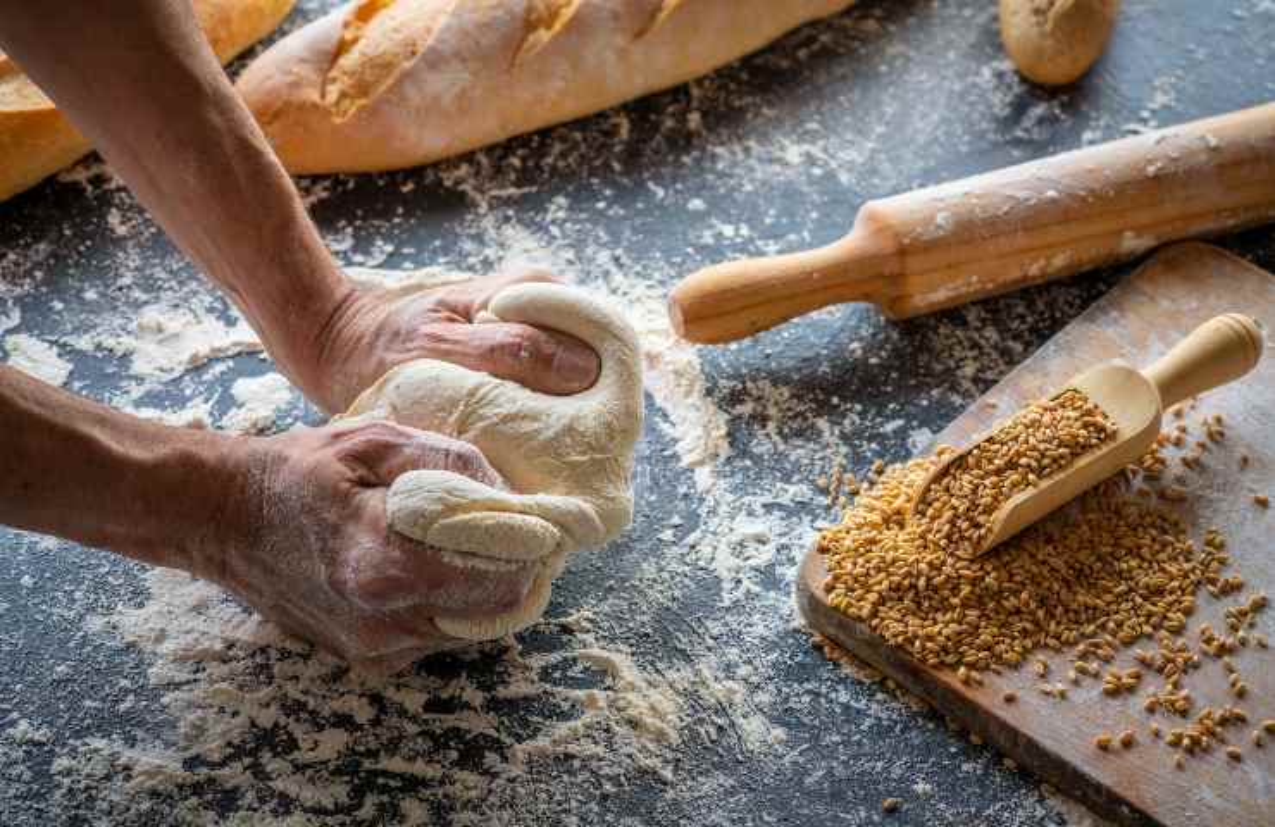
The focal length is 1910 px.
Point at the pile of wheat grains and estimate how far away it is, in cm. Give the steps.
Location: (1051, 571)
Edges: (845, 516), (1265, 640)
Size in pixels = √((1265 - 845)² + (640 - 516)²) = 438 px
Physical size ≈ 21.5 cm
Distance from the camera = focal length · physical size / size in pixels = 1910 · 21.5 / 438 = 93.8 cm
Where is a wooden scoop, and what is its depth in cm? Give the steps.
Location: (1131, 414)
Edges: (976, 548), (1255, 321)
Size in pixels = √((1255 - 976)² + (548 - 321)²) = 360 px
Physical size ≈ 18.1 cm
Distance from the camera = focal length · physical size / size in pixels = 1910 · 18.1 / 360 = 96.0 cm
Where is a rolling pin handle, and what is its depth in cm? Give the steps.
Location: (781, 286)
Edges: (669, 319), (895, 254)
Size in pixels = √((895 - 669)² + (319 - 254)²) = 235 px
Physical size ≈ 12.7 cm
Distance from the camera = focal length · physical size / size in pixels = 1910 · 12.7 / 235 = 103.2 cm
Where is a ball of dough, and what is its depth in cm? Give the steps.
Location: (524, 453)
Edges: (445, 629), (586, 295)
Size in pixels = √((586 - 445)² + (629 - 295)²) = 363 px
Physical size ≈ 16.9 cm
Distance from the camera = focal length · physical size / size in pixels = 1910 · 16.9 / 363 = 88.9 cm
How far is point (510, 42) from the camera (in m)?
1.119
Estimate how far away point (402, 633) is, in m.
0.861
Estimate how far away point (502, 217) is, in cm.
112.9
